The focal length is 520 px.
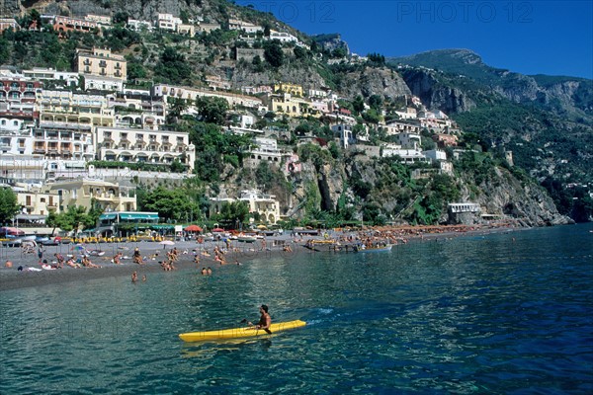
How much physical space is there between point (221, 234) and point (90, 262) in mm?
18415

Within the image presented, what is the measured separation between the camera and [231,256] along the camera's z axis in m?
44.0

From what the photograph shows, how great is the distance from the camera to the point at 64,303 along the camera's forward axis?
22562mm

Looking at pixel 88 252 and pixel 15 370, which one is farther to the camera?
pixel 88 252

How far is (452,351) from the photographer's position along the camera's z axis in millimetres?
14211

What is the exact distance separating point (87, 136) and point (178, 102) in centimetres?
1748

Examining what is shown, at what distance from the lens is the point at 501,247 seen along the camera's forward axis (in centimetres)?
5059

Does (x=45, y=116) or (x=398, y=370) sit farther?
(x=45, y=116)

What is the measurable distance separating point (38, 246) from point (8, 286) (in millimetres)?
10970

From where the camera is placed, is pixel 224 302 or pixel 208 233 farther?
pixel 208 233

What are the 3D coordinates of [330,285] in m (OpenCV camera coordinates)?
(1.76, 4.55, 26.77)

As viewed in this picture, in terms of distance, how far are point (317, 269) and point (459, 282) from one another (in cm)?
1113

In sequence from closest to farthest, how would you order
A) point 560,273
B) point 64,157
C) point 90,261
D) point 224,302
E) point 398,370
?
point 398,370
point 224,302
point 560,273
point 90,261
point 64,157

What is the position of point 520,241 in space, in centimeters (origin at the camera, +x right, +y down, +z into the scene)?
(2545, 500, 5912)

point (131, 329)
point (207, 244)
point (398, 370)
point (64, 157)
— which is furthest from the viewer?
point (64, 157)

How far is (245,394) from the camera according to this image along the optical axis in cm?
1155

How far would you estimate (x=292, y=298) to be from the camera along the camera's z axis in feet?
76.4

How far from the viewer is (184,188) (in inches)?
2376

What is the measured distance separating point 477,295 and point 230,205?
38472mm

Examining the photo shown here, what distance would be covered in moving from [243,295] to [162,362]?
10476mm

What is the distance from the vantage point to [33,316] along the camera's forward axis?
790 inches

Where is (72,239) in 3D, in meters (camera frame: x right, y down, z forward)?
(-18.48, 3.47, 42.94)

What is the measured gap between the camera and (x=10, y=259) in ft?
108
